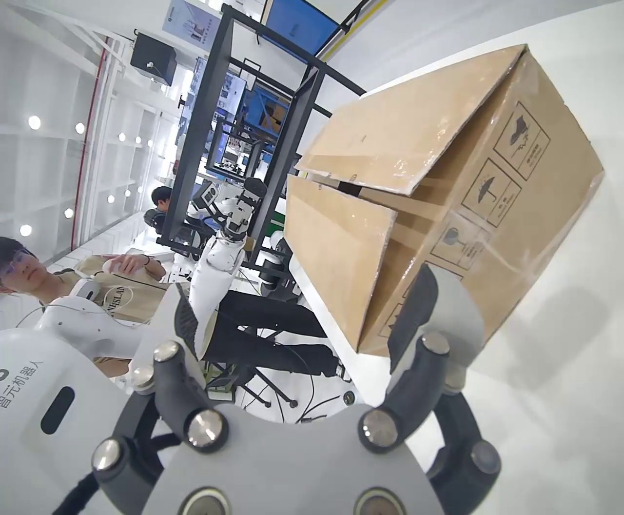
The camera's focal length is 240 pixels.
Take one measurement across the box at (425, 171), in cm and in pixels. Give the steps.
Real span ≈ 28.5 cm
Edge pixels: (377, 93), (511, 310)
Apparent span = sqrt((511 - 377)^2 + (310 - 93)^2) = 255 px
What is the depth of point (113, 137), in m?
4.504
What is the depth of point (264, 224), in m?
0.928
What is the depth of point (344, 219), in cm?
22.2
